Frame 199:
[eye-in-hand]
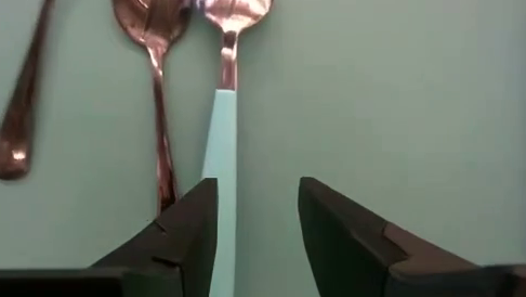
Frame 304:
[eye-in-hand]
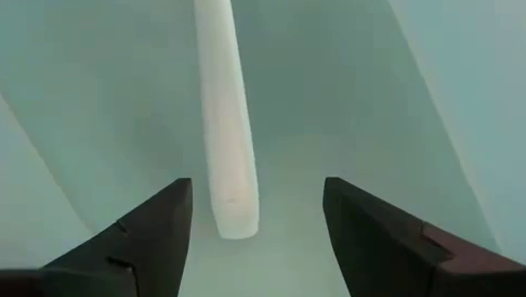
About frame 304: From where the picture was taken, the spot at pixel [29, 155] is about 154 mm away.
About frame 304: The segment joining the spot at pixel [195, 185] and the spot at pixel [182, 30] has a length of 67 mm.
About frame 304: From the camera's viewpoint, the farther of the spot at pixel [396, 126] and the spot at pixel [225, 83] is the spot at pixel [396, 126].
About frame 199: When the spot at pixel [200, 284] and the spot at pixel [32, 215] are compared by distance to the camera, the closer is the spot at pixel [200, 284].
